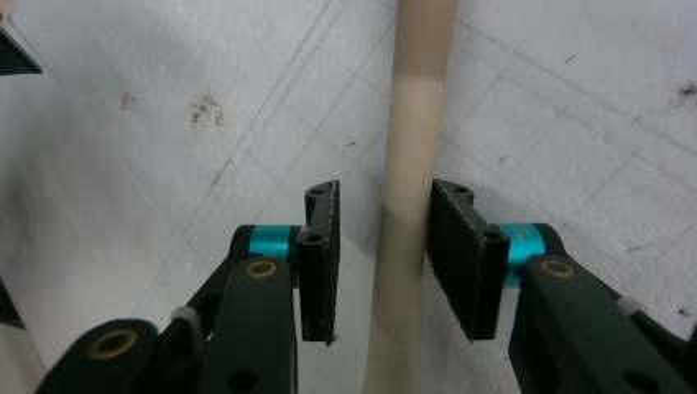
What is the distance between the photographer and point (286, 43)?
13.4 cm

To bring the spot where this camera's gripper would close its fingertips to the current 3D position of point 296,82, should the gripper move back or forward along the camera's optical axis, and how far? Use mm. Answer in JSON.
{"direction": "forward", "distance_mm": 19}

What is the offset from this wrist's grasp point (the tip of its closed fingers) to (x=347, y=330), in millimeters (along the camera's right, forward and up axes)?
(-9, 7, -37)

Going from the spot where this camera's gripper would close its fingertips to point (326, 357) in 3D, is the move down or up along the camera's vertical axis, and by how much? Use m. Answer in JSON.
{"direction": "down", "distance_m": 0.047}

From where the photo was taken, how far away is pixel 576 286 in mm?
61

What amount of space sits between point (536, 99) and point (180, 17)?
0.151 metres

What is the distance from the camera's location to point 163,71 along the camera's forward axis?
6.38 inches

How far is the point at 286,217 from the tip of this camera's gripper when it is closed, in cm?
3.7

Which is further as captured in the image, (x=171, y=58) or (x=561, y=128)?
(x=171, y=58)

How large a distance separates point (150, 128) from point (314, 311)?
13.6cm

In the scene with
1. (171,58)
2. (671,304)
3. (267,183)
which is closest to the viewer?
(671,304)

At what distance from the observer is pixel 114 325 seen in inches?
2.20

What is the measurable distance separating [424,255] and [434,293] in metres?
0.016

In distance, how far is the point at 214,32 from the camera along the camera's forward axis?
0.491 feet

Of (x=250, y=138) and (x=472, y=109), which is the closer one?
(x=472, y=109)

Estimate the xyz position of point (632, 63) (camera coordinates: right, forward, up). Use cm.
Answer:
(7.2, 9.0, 3.4)

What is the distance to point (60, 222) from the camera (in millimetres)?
192

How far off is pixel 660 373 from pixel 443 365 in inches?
2.69

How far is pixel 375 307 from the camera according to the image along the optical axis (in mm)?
89

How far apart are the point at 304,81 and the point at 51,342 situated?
0.197 meters

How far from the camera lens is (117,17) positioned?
0.584 feet

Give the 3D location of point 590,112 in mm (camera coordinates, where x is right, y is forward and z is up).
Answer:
(64, 93, 22)

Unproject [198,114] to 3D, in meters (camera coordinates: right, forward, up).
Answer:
(-0.064, 0.152, 0.035)

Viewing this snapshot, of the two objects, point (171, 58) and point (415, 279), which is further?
point (171, 58)

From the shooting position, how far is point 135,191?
166 millimetres

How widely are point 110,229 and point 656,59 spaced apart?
216 millimetres

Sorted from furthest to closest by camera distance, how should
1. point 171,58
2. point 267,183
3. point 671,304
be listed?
point 171,58 > point 267,183 > point 671,304
